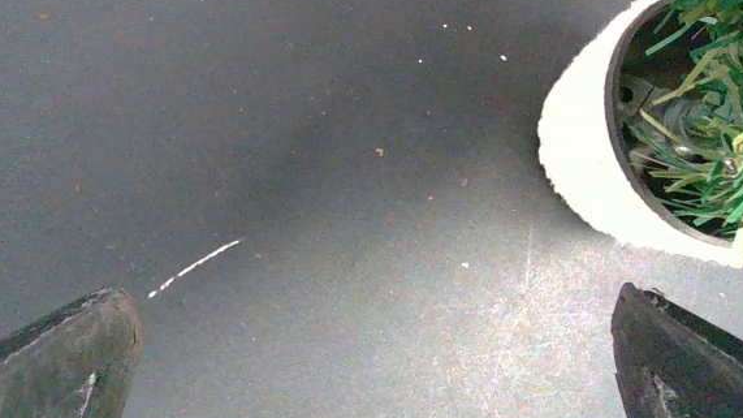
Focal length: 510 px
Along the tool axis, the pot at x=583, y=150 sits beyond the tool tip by 10.3 cm.
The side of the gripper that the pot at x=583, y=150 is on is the right.
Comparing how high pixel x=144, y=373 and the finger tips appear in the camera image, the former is lower.
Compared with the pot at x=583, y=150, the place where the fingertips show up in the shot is lower.
